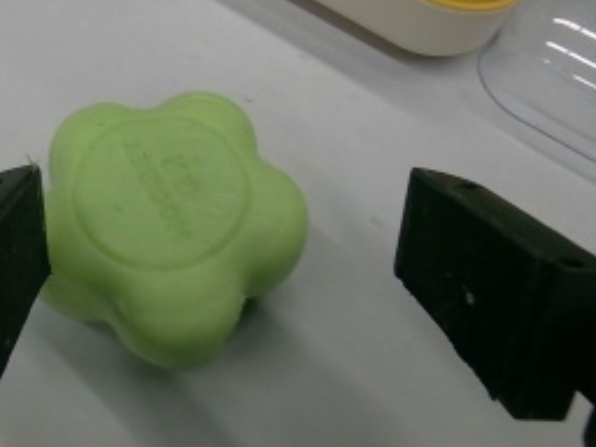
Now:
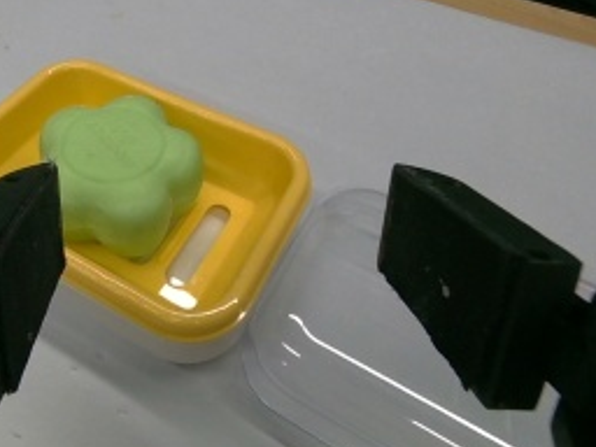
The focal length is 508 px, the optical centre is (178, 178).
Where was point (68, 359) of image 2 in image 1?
[295, 49]
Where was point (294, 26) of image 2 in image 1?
out of view
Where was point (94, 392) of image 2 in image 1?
[324, 78]
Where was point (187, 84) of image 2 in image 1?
out of view
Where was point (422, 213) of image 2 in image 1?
on the gripper
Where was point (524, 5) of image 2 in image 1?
out of view
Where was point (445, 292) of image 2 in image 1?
on the gripper
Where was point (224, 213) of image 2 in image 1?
out of view
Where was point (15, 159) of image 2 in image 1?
out of view
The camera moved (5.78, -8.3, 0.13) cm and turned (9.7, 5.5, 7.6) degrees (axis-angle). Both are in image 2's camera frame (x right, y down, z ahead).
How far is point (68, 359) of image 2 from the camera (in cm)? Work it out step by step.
In image 1: (295, 49)
Lens distortion: small
With the camera's turn undone = (295, 49) rotated by (-9.7, -5.5, -7.6) degrees = (230, 128)
Disparity in y = 128 - 359 = -231 px
Pixels from centre = 128 - 178 = -50 px
Depth = (focal length * move down - pixels from centre * move ahead) / disparity = (508 * (-8.3) - (-50) * 0.13) / (-231) = (-4216.4 - (-6.5)) / (-231) = -4209.9 / (-231) = 18.2 cm
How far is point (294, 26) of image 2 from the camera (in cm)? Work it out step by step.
In image 1: out of view, so can't triangulate
Depth by eye ≈ 31.0 cm
